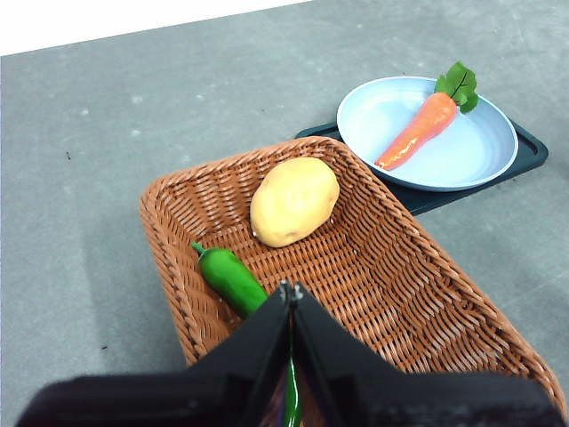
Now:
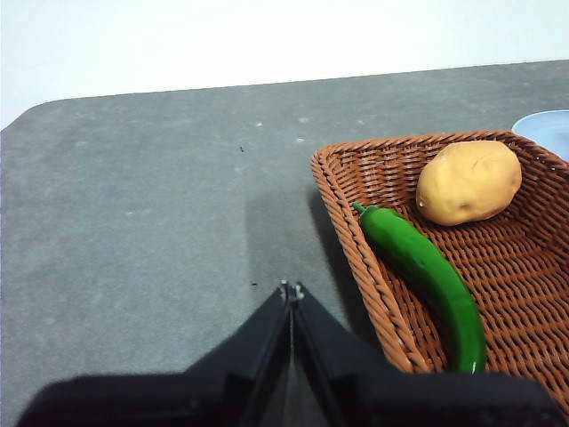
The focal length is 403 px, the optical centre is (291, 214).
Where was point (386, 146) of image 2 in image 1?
[218, 170]
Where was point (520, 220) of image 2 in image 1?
[341, 223]
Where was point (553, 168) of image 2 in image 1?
[362, 180]
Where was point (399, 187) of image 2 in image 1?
[238, 204]
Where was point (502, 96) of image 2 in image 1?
[337, 46]
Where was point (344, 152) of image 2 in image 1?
[176, 185]
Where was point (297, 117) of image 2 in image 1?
[129, 96]
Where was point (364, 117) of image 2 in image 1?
[203, 90]
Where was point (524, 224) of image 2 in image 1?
[344, 228]
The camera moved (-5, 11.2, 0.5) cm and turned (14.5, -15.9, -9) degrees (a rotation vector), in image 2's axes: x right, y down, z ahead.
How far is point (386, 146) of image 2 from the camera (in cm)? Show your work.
Match in image 1: (218, 170)
Lens distortion: small
With the camera's turn undone = (218, 170) rotated by (-14.5, 15.9, 9) degrees = (330, 271)
Shift in y = 271 - 146 = 125 px
Pixels from centre = 271 - 214 = 57 px
Depth = (focal length * move down - pixels from centre * move ahead) / shift = (403 * 11.2 - 57 * 0.5) / 125 = (4513.6 - 28.5) / 125 = 4485.1 / 125 = 35.9 cm
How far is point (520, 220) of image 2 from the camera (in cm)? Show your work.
Match in image 1: (341, 223)
Lens distortion: small
With the camera's turn undone = (341, 223) rotated by (-14.5, 15.9, 9) degrees = (456, 352)
Shift in y = 352 - 220 = 132 px
Pixels from centre = 352 - 214 = 138 px
Depth = (focal length * move down - pixels from centre * move ahead) / shift = (403 * 11.2 - 138 * 0.5) / 132 = (4513.6 - 69) / 132 = 4444.6 / 132 = 33.7 cm
